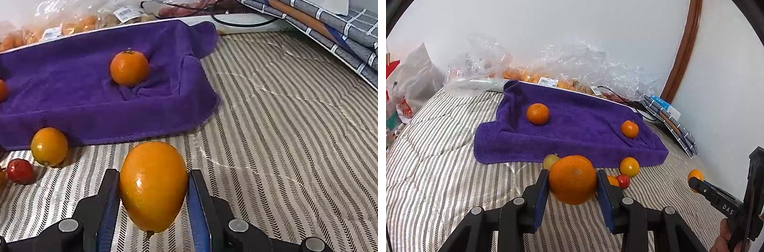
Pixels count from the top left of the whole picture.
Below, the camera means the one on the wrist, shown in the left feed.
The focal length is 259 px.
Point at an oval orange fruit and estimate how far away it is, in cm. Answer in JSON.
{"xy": [153, 186], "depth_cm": 10.2}
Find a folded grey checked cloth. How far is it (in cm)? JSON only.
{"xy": [337, 31], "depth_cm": 24.0}
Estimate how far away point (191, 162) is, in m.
0.20
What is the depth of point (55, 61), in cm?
39.3
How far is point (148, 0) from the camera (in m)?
0.41
